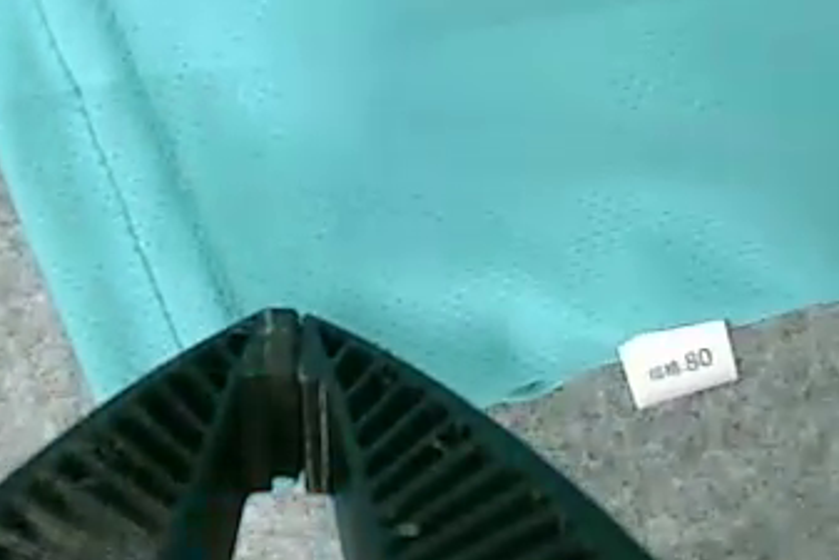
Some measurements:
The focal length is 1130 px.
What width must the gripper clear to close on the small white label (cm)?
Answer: 1.5 cm
